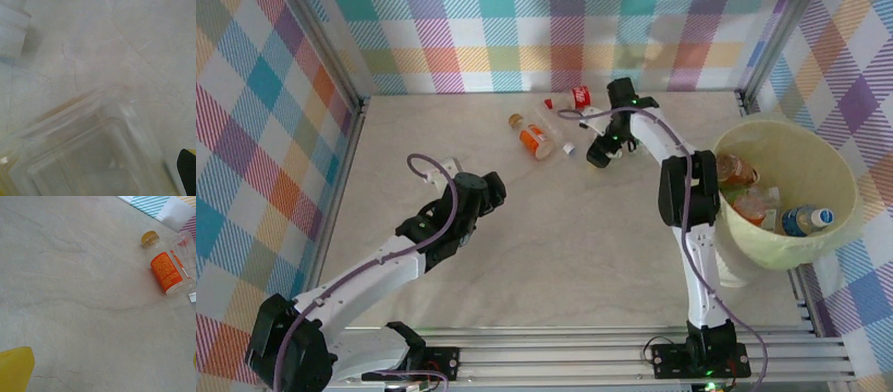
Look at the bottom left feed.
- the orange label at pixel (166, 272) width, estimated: 45 millimeters
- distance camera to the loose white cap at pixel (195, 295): 366 millimeters
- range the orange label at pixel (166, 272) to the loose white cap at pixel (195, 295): 101 millimeters
